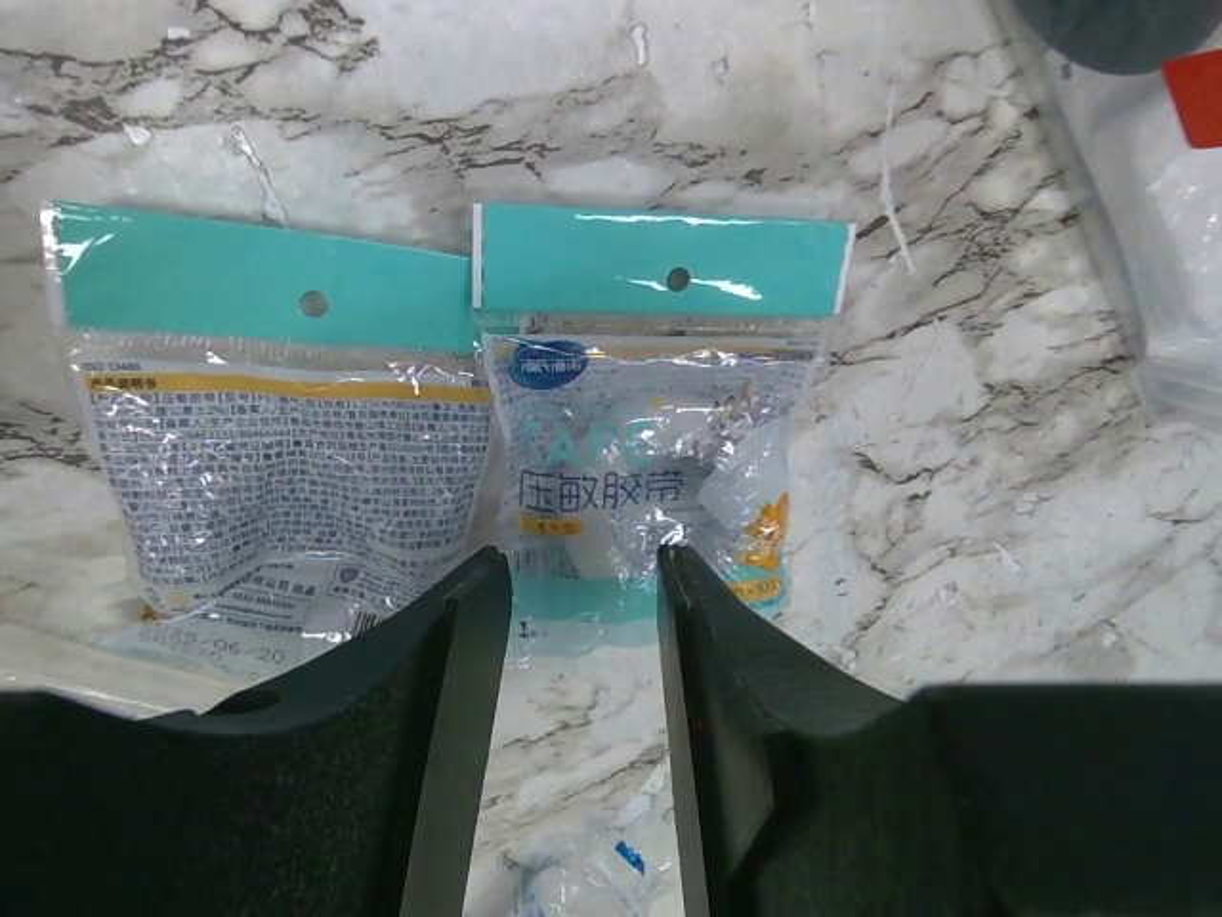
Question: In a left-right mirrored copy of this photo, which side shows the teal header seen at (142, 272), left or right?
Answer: right

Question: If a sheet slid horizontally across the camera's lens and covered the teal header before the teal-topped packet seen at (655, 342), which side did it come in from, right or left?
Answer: left

